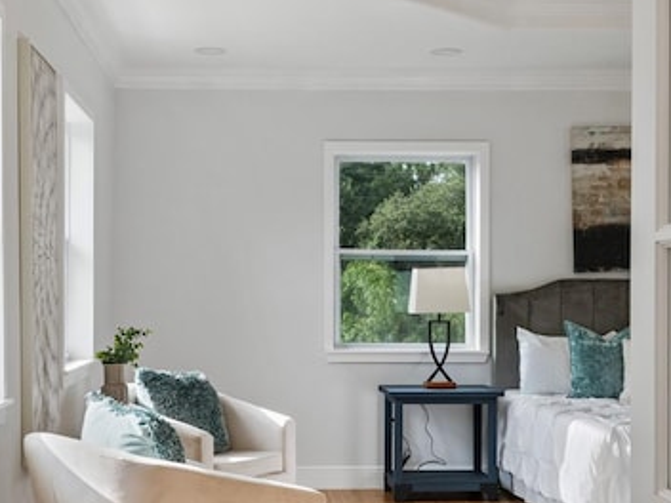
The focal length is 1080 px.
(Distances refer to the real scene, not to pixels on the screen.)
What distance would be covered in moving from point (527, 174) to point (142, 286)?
8.26ft

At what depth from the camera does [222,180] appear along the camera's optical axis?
22.2 ft

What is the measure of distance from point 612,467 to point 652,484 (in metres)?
3.32

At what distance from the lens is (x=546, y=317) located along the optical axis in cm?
681

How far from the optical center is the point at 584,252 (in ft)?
22.7

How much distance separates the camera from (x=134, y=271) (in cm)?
667

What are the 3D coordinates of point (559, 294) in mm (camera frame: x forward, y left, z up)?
(6839, -1390, -269)

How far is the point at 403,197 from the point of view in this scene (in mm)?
6988

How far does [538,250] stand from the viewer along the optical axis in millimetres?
6930

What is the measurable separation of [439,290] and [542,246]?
0.89 meters

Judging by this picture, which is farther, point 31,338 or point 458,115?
point 458,115

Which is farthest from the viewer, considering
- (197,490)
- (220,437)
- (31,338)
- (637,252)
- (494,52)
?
(494,52)

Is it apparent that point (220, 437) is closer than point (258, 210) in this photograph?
Yes

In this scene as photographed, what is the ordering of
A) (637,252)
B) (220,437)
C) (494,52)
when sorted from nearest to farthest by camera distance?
(637,252), (220,437), (494,52)

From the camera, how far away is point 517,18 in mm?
5655

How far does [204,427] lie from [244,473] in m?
0.29

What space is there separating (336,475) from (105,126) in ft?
8.41

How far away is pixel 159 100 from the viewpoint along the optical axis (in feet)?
22.1

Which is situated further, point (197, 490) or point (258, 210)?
point (258, 210)

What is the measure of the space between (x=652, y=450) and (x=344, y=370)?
5340 millimetres

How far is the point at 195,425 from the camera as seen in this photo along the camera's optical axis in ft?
16.1

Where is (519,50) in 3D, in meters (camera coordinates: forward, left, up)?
(6.25, -1.04, 1.14)

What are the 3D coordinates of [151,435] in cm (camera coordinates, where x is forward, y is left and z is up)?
(356, 61, -61)
